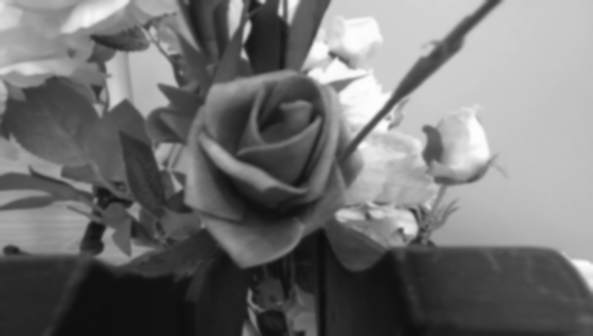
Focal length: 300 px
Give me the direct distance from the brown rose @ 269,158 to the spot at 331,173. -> I get 1.7 centimetres.
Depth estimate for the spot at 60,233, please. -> That's 46.9 centimetres.
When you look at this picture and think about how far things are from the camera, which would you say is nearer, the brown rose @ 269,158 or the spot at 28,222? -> The brown rose @ 269,158.
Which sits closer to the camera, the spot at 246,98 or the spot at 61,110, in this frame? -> The spot at 246,98 is closest.
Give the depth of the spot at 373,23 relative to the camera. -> Looks like 25.6 centimetres.
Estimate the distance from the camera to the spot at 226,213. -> It's roughly 7.8 centimetres from the lens.
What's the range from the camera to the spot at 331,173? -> 7.9 centimetres, roughly.
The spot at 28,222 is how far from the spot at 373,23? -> They're about 55.6 centimetres apart.
